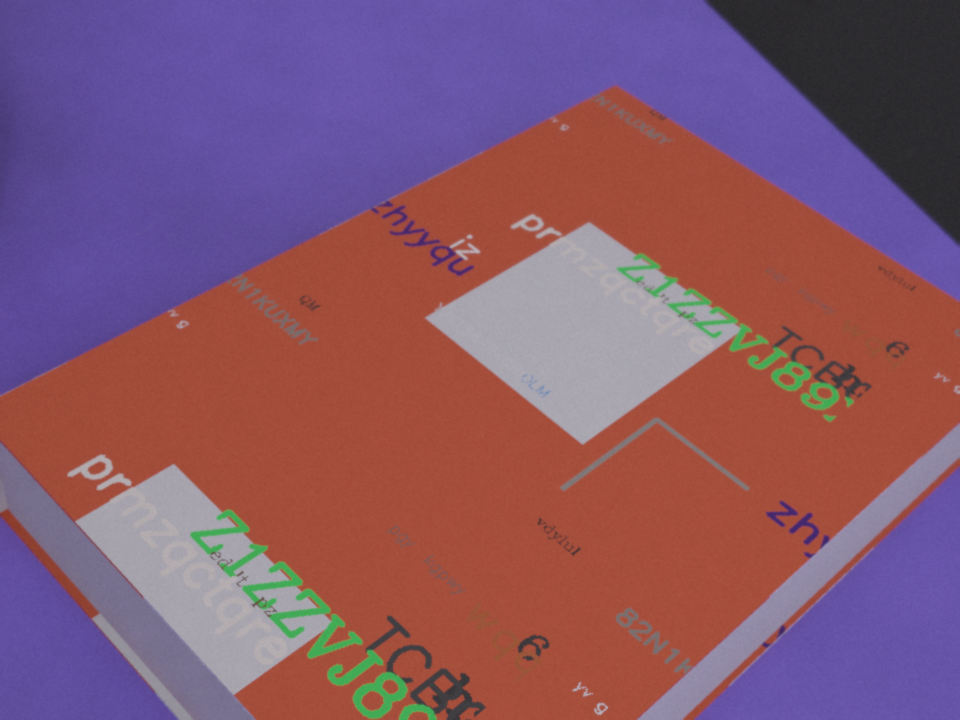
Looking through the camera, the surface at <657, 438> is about 284 millimetres away.
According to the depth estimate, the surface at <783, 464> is 283 millimetres from the camera.
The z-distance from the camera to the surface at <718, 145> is 422 millimetres.
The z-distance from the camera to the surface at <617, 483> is 274 millimetres.
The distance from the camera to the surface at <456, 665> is 240 millimetres.
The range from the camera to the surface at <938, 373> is 308 millimetres.
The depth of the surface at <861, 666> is 290 millimetres.
